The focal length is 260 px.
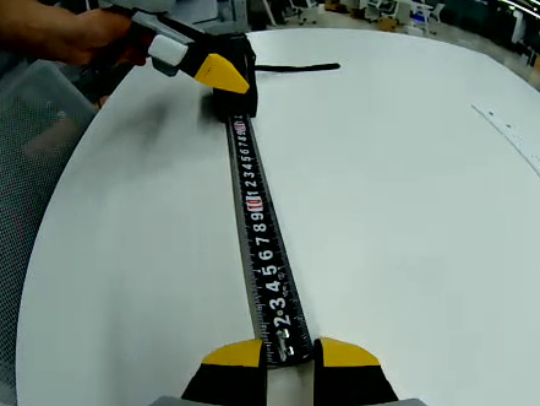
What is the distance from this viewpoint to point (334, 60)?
378 millimetres

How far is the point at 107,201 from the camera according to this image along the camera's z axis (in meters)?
0.20

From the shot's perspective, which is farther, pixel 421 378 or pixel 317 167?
pixel 317 167

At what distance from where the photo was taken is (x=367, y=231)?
0.17m

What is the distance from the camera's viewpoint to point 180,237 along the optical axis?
17.4cm

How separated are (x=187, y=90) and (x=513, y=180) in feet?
1.42

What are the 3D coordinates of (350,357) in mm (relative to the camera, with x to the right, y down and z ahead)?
(29, 58, 82)

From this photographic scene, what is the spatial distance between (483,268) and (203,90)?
0.37 metres

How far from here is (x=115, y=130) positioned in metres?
0.29

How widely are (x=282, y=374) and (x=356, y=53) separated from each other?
1.646 feet

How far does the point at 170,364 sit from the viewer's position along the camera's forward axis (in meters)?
0.12

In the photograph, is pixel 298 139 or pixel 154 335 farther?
pixel 298 139

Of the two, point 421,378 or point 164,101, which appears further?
point 164,101

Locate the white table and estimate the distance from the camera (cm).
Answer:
(448,207), 17.4 cm

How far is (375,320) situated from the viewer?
128 mm

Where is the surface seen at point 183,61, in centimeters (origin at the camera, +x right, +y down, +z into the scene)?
(-7.1, -11.2, 17.7)

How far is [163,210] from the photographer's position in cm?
19.1

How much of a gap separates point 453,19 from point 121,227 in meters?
6.17
